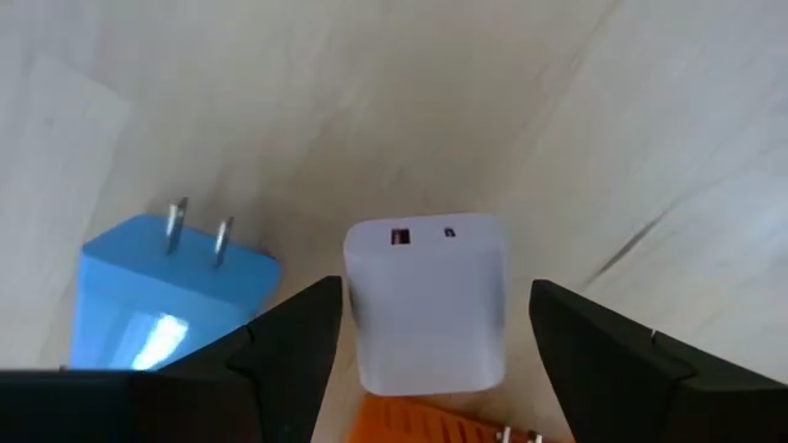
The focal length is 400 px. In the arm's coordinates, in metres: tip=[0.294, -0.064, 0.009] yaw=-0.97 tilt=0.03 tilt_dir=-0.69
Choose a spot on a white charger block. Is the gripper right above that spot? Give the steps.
White charger block: pixel (425, 302)
Going straight down, the gripper lands at: (434, 295)
Offset right in the picture ≈ -0.004 m
Offset up in the picture ≈ 0.004 m
Picture right, in the arm's axes = (cos(yaw), sin(yaw)) = (cos(-0.97), sin(-0.97)) = (0.565, -0.825)
Picture up, in the arm's axes = (-sin(yaw), cos(yaw)) = (0.825, 0.565)
Move = offset right × picture right + offset up × picture up = -0.004 × (0.565, -0.825) + 0.004 × (0.825, 0.565) = (0.001, 0.006) m
Goal = tip + move = (0.294, -0.064) + (0.001, 0.006) = (0.295, -0.058) m
Length of the move = √(0.001² + 0.006²) = 0.006 m
Lined up (within 0.02 m)? 0.006 < 0.02, so yes
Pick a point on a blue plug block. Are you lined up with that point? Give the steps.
Blue plug block: pixel (166, 295)
Going straight down, the gripper lands at: (434, 295)
Offset right in the picture ≈ -0.067 m
Offset up in the picture ≈ 0.007 m
Picture right, in the arm's axes = (cos(yaw), sin(yaw)) = (cos(-0.97), sin(-0.97)) = (0.565, -0.825)
Picture up, in the arm's axes = (-sin(yaw), cos(yaw)) = (0.825, 0.565)
Move = offset right × picture right + offset up × picture up = -0.067 × (0.565, -0.825) + 0.007 × (0.825, 0.565) = (-0.032, 0.059) m
Goal = tip + move = (0.294, -0.064) + (-0.032, 0.059) = (0.262, -0.005) m
Length of the move = √((-0.032)² + 0.059²) = 0.067 m
Lined up (within 0.02 m)? 0.067 ≥ 0.02, so no
